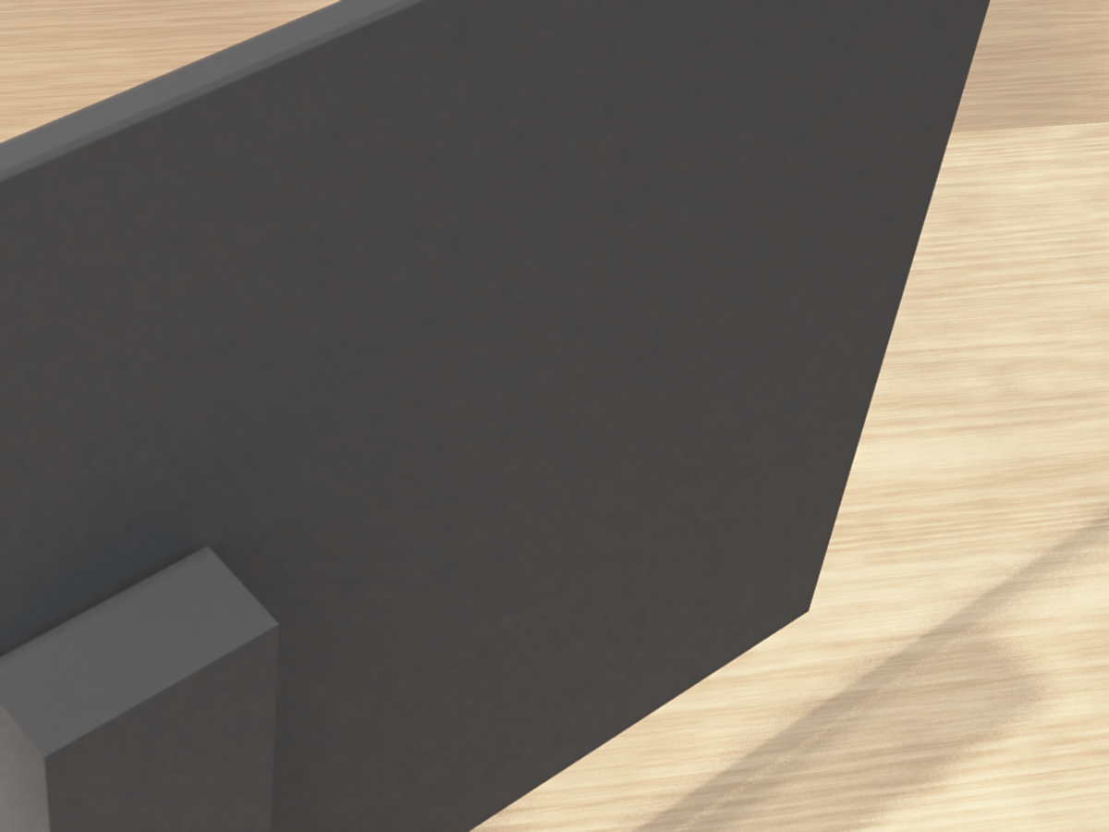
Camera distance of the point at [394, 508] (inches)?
21.8in.
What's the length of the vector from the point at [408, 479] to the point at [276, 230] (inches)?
4.1in.
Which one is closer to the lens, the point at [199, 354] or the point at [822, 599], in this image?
The point at [199, 354].
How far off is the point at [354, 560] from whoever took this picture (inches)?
21.9in.
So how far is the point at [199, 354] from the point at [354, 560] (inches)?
4.0in.
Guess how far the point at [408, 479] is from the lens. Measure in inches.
21.6in.
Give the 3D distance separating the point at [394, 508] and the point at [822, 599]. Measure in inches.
14.0in.
